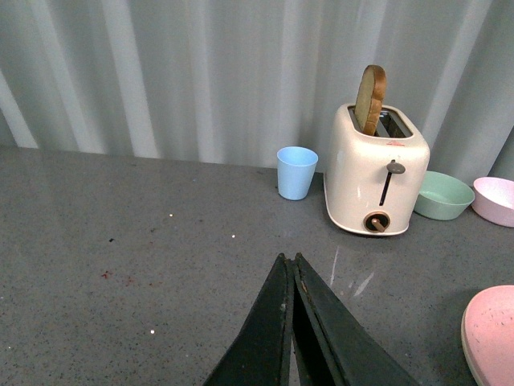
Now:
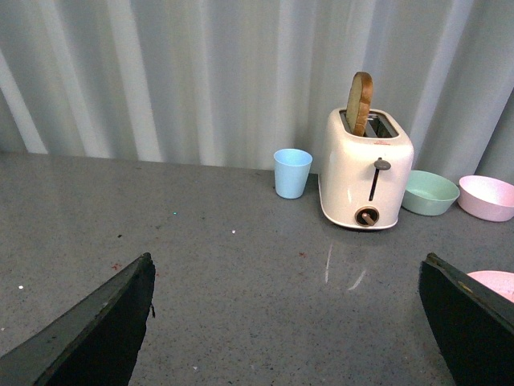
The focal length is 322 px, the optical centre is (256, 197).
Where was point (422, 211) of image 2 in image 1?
[435, 215]
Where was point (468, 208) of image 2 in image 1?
[483, 213]
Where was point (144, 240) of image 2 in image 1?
[138, 245]
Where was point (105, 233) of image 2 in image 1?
[96, 237]
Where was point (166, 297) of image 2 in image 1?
[159, 310]
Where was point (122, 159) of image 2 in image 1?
[117, 155]
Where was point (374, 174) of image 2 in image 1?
[386, 177]
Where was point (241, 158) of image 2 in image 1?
[242, 155]
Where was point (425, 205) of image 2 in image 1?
[437, 209]
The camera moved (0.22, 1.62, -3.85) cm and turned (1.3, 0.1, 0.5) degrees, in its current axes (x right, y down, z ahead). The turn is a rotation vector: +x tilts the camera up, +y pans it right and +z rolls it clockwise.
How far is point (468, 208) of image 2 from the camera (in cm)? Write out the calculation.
Same point in image 1: (483, 213)
Lens distortion: small
Corrected for the turn = (483, 213) rotated by (-1.3, -0.1, -0.5) degrees = (483, 218)
Disparity in x = 483 - 468 = 15 px
Pixels from centre = 483 - 256 = 227 px
Depth = (focal length * move right - pixels from centre * move ahead) / disparity = (322 * 0.22 - 227 * (-3.85)) / 15 = (70.84 - (-873.95)) / 15 = 944.79 / 15 = 63.0 cm
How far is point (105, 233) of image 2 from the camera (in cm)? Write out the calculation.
Same point in image 1: (96, 237)
Lens distortion: small
Corrected for the turn = (96, 237) rotated by (-1.3, -0.1, -0.5) degrees = (95, 246)
Disparity in y = 246 - 233 = 13 px
Pixels from centre = 246 - 197 = 49 px
Depth = (focal length * move down - pixels from centre * move ahead) / disparity = (322 * 1.62 - 49 * (-3.85)) / 13 = (521.64 - (-188.65)) / 13 = 710.29 / 13 = 54.6 cm
